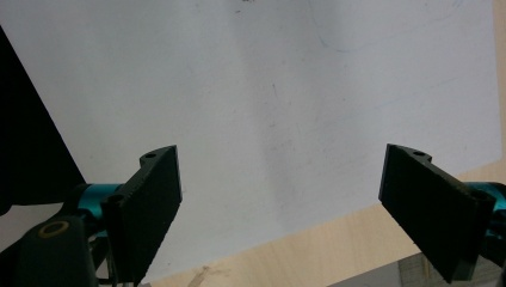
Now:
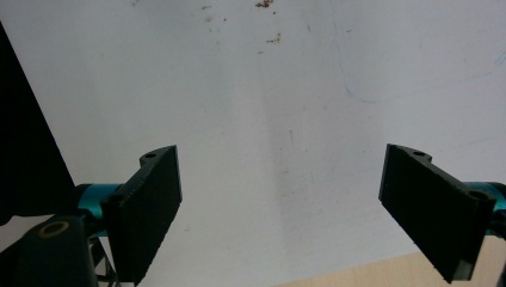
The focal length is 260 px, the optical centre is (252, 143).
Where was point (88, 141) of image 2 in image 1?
[82, 111]
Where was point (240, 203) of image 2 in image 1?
[233, 160]
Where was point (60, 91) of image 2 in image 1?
[50, 64]
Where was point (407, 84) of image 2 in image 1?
[376, 31]
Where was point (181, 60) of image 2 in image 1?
[164, 24]
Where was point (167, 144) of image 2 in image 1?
[158, 107]
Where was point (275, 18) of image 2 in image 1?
out of view
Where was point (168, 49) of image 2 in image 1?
[151, 15]
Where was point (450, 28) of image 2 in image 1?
out of view
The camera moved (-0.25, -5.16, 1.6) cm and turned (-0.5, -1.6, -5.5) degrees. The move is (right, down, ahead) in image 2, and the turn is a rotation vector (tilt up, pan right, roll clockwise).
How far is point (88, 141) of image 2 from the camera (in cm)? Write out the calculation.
Match in image 1: (82, 111)
Lens distortion: small
Corrected for the turn = (82, 111) rotated by (0.5, 1.6, 5.5) degrees = (96, 94)
Shift in y = 94 − 141 = -47 px
Pixels from centre = 94 − 143 = -49 px
Depth = (focal length × move down − pixels from centre × move ahead) ÷ shift = (260 × (-5.16) − (-49) × 1.6) ÷ (-47) = (-1341.6 − (-78.4)) ÷ (-47) = -1263.2 ÷ (-47) = 26.9 cm
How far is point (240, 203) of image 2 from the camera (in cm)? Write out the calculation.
Match in image 1: (233, 160)
Lens distortion: small
Corrected for the turn = (233, 160) rotated by (0.5, 1.6, 5.5) degrees = (239, 156)
Shift in y = 156 − 203 = -47 px
Pixels from centre = 156 − 143 = 13 px
Depth = (focal length × move down − pixels from centre × move ahead) ÷ shift = (260 × (-5.16) − 13 × 1.6) ÷ (-47) = (-1341.6 − 20.8) ÷ (-47) = -1362.4 ÷ (-47) = 29.0 cm
